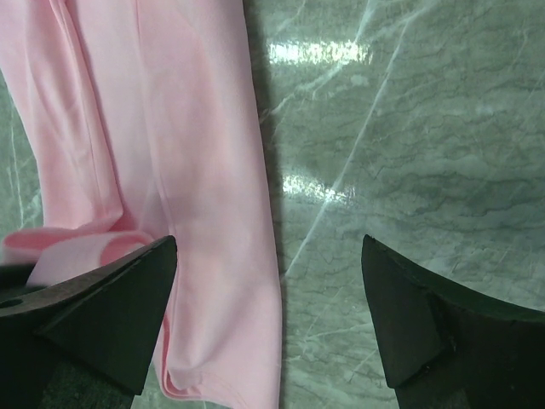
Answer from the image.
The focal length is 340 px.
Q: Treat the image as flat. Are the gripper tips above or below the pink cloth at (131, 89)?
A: below
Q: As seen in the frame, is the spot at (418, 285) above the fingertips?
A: no
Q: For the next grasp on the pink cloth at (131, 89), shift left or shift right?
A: left
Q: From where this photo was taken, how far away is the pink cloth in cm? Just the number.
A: 22.9
